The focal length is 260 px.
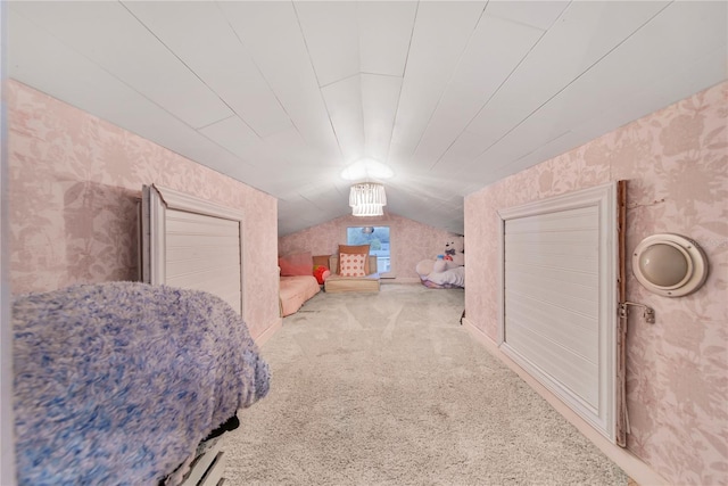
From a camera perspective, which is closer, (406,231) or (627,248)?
(627,248)

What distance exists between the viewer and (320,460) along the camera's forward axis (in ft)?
4.03

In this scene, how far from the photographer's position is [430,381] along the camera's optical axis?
1.88 meters

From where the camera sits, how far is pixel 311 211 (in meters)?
4.59

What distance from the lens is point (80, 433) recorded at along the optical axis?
12.1 inches

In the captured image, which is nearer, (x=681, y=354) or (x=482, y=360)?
(x=681, y=354)

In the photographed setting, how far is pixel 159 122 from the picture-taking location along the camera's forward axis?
1152mm

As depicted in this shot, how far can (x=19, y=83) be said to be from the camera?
79 cm

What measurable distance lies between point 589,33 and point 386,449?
5.92 feet

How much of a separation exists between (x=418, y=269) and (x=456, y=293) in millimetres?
1093

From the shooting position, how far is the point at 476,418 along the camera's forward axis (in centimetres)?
149

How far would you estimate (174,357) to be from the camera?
1.38ft

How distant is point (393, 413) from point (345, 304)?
8.94 feet

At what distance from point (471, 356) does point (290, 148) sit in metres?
2.27

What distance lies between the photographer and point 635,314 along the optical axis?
3.76 ft

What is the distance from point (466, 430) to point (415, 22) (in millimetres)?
1853

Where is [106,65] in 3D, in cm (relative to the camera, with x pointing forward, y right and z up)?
(81, -81, 56)

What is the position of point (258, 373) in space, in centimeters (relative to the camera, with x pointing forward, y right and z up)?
(58, -23, -29)

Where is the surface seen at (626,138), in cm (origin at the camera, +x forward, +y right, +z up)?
(116, 117, 47)

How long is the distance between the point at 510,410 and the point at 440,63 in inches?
74.0

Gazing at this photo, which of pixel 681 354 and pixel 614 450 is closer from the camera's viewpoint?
pixel 681 354

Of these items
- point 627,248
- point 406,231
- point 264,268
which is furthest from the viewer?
point 406,231

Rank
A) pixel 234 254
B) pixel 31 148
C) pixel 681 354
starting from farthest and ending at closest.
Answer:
1. pixel 234 254
2. pixel 681 354
3. pixel 31 148
